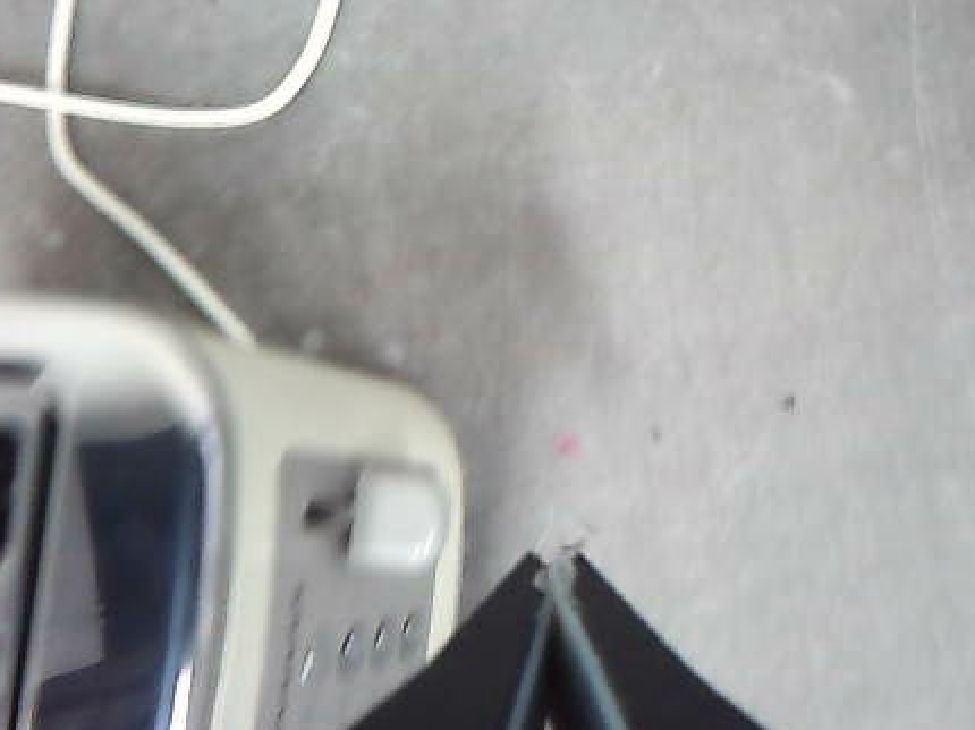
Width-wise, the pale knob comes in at 2.8 cm.
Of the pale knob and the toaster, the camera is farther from the pale knob.
